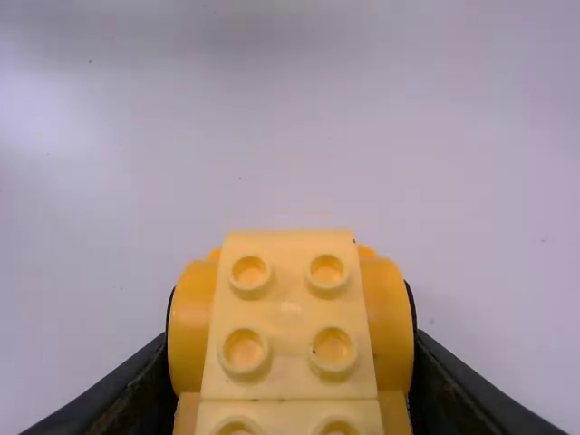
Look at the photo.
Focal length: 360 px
gap fingertips the yellow car seen at 291,313 = 1.2 in
